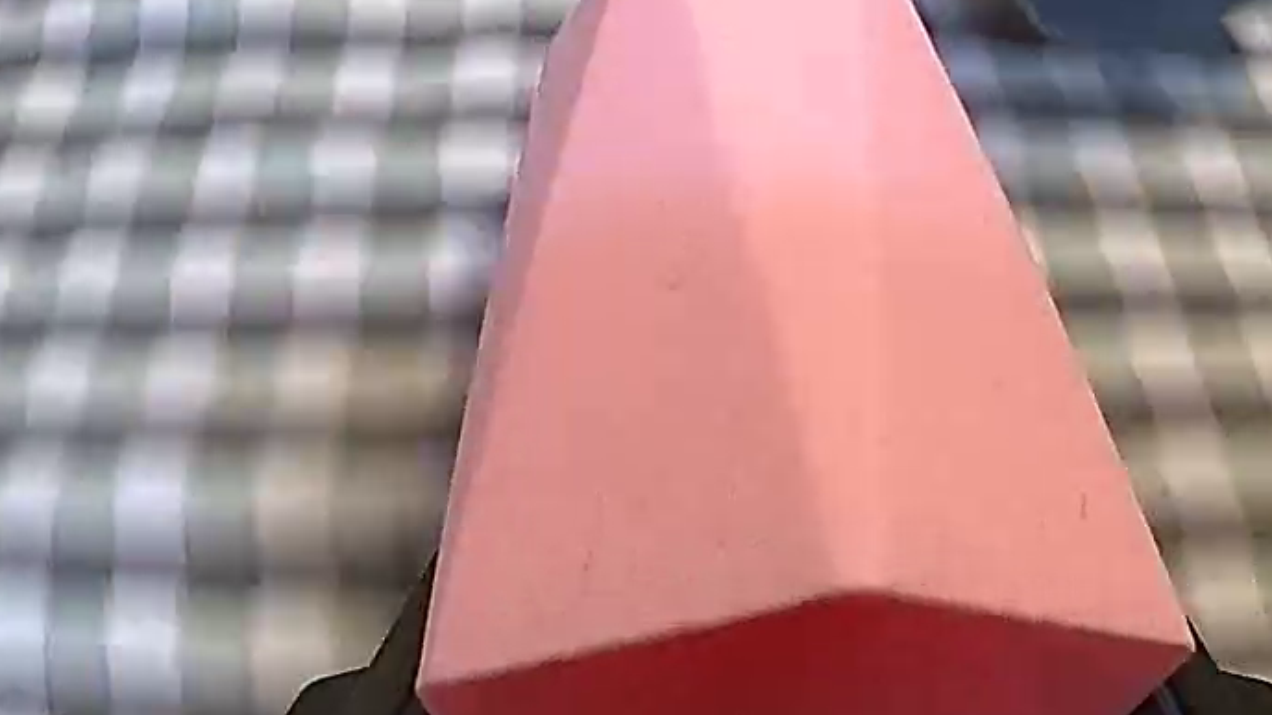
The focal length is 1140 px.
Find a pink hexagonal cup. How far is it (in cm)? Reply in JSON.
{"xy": [795, 533], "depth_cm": 7.5}
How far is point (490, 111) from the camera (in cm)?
17.1
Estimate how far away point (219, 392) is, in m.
0.14
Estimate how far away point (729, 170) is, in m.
0.10
